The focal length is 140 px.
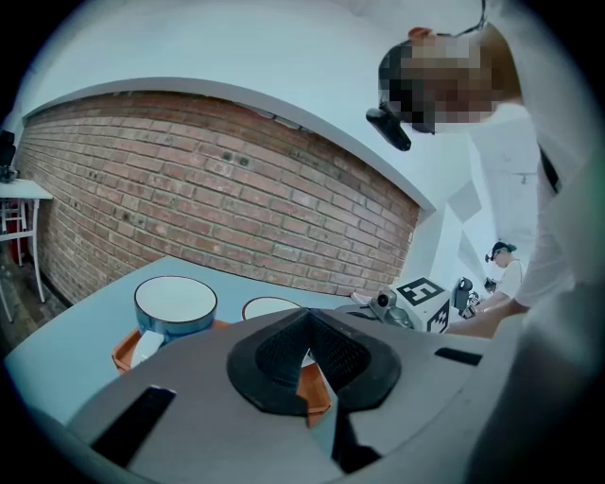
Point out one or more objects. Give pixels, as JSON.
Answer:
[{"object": "blue cup", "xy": [174, 309]}]

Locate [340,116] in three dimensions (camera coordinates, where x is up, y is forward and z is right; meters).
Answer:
(0.463, 0.427, 0.136)

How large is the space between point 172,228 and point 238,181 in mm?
315

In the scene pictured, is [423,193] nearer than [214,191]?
No

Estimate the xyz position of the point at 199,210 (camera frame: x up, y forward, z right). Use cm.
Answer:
(11.1, 45.4, -38.6)

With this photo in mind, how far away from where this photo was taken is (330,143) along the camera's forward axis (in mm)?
566

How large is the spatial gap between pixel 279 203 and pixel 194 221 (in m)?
0.333

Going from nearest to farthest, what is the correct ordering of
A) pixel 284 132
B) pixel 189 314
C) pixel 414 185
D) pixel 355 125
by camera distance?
1. pixel 189 314
2. pixel 355 125
3. pixel 284 132
4. pixel 414 185

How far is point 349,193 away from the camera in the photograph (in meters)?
0.628

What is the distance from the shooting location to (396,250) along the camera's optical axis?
30.53 inches

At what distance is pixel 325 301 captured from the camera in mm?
576

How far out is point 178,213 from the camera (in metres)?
0.428

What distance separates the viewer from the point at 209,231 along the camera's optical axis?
47.4 centimetres

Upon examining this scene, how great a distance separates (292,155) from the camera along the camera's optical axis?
52.9cm

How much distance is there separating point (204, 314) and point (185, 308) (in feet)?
0.058

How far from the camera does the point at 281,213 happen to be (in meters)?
0.549

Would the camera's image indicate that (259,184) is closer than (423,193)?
Yes

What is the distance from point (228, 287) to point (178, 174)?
466mm
